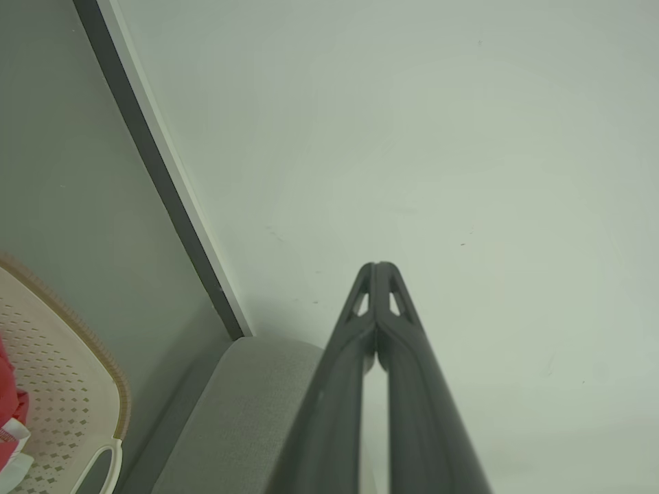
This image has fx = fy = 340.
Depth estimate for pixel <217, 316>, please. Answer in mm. About 888 millimetres from the camera.
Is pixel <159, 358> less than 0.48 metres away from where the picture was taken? no
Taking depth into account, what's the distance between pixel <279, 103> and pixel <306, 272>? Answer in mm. 354 millimetres or so.
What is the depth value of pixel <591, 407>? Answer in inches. Approximately 34.4 inches.
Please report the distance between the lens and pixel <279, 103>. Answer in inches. 21.9 inches.
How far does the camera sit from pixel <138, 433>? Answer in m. Approximately 0.633 metres.
